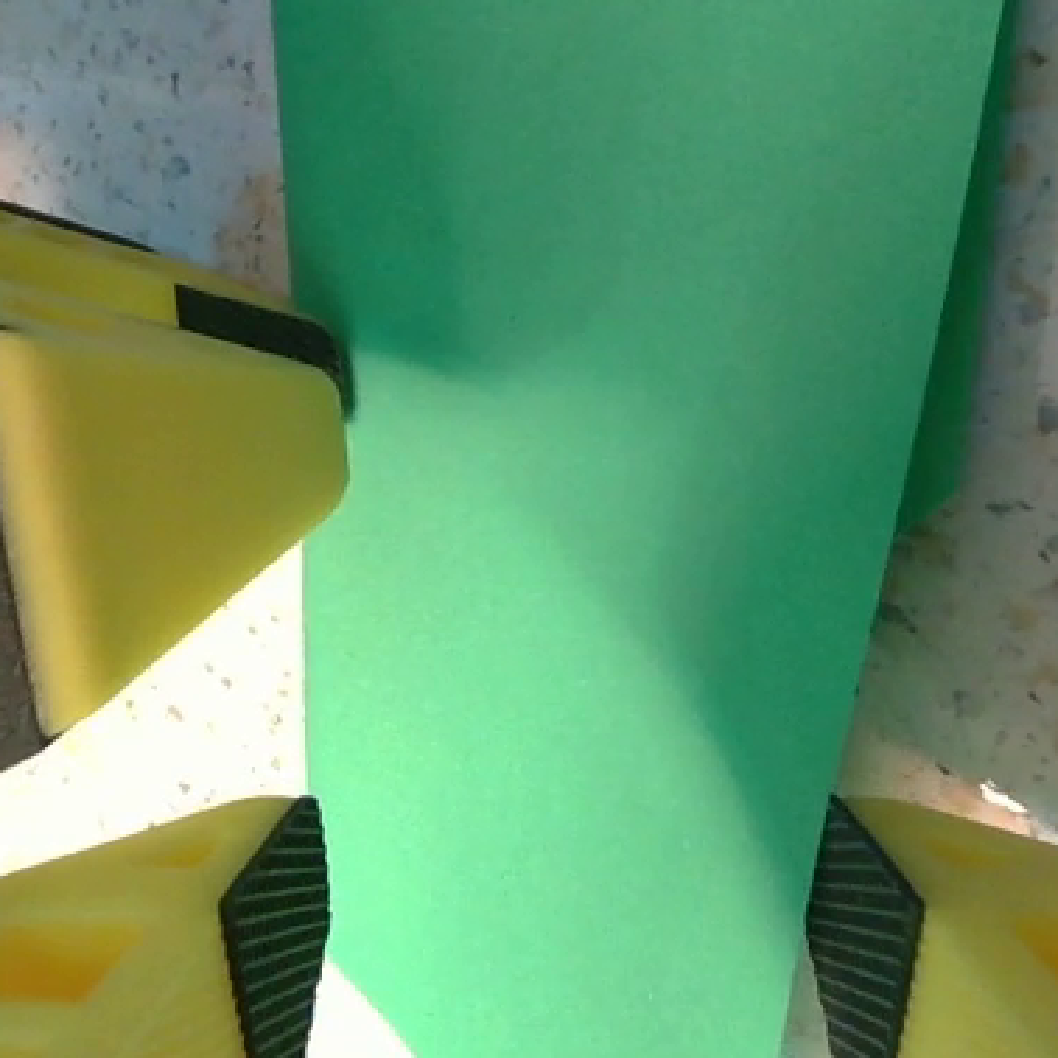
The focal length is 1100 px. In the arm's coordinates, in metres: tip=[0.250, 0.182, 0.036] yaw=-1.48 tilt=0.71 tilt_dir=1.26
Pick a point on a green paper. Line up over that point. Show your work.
Green paper: at (636, 26)
Going straight down, the gripper lands at: (722, 736)
Gap right in the picture ≈ -0.012 m
Gap up in the picture ≈ 0.071 m
Picture right, in the arm's axes = (cos(yaw), sin(yaw)) = (cos(-1.48), sin(-1.48)) = (0.091, -0.996)
Picture up, in the arm's axes = (-sin(yaw), cos(yaw)) = (0.996, 0.091)
Move = gap right * picture right + gap up * picture up = -0.012 * (0.091, -0.996) + 0.071 * (0.996, 0.091) = (0.070, 0.018) m
New position = tip + move = (0.250, 0.182) + (0.070, 0.018) = (0.320, 0.200) m
Length of the move = sqrt(0.070^2 + 0.018^2) = 0.072 m
Lined up already (within 0.02 m)? 0.072 >= 0.02, so no
